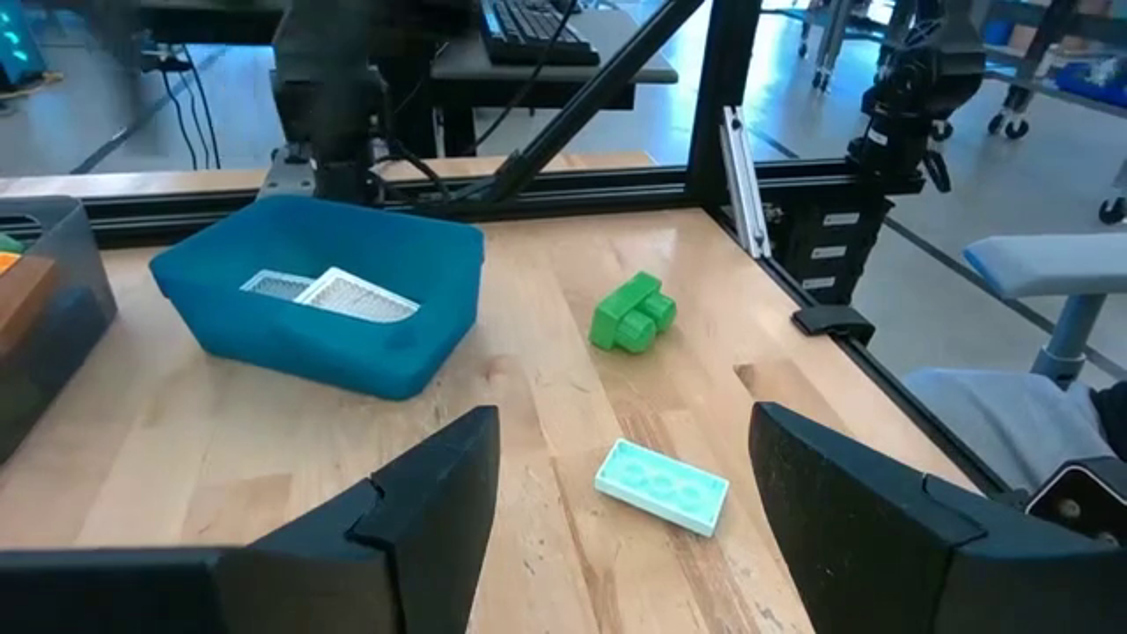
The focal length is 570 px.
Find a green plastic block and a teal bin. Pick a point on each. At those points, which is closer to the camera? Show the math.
Green plastic block: at (636, 314), depth: about 39.7 cm
Teal bin: at (294, 236), depth: about 44.6 cm
Comparison: 39.7 < 44.6
Closer: green plastic block
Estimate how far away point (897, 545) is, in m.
0.065
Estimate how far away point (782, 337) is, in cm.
42.6
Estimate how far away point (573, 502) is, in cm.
30.1
